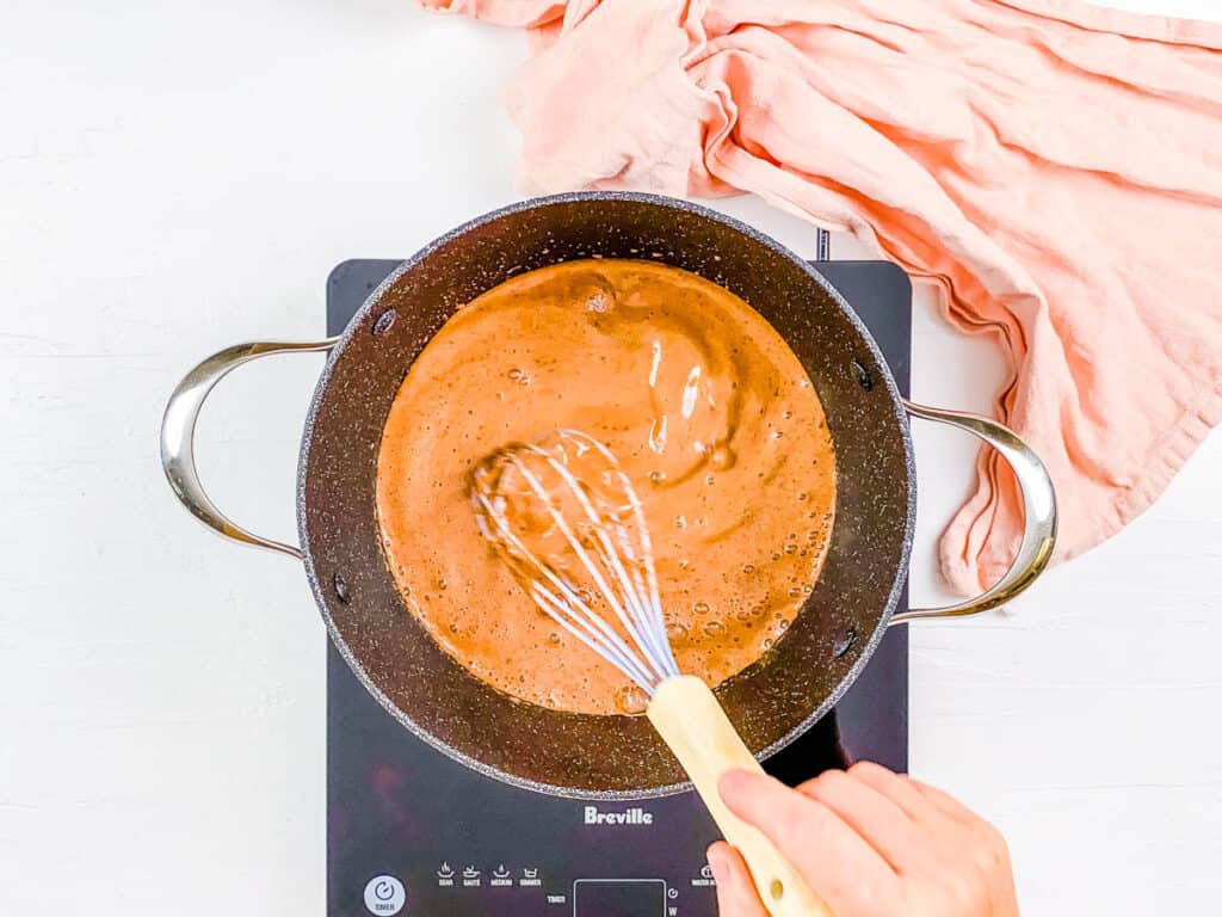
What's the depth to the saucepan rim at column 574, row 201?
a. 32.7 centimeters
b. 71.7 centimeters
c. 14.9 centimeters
b

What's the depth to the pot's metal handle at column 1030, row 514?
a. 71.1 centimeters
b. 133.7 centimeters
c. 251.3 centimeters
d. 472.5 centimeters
a

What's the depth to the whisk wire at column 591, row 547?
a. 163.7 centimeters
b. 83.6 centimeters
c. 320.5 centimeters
b

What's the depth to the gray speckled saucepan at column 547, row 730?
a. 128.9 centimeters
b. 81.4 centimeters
b

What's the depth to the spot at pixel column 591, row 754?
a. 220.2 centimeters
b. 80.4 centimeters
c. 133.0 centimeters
b

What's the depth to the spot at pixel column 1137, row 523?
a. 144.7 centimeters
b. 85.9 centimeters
b

